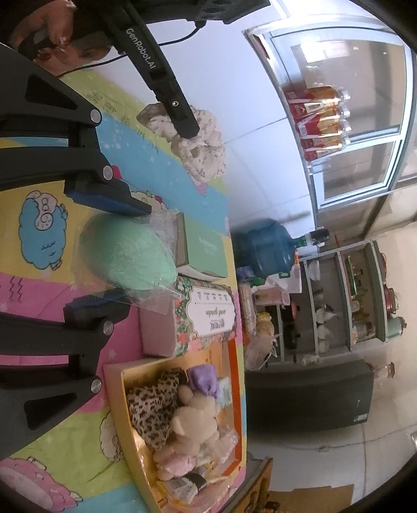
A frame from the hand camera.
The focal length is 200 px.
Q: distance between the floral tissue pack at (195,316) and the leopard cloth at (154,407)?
109 millimeters
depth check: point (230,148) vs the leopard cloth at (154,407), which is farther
point (230,148)
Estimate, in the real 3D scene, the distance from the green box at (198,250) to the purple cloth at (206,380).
150 millimeters
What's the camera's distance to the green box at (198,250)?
220 millimeters
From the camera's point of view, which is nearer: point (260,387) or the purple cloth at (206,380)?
the purple cloth at (206,380)
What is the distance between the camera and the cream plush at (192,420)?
149 millimeters
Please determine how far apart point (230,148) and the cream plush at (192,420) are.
590 millimeters
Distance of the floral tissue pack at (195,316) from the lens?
198 millimeters
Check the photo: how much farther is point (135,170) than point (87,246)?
170 millimeters
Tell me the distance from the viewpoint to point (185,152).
151 millimeters
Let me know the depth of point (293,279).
1170 millimeters
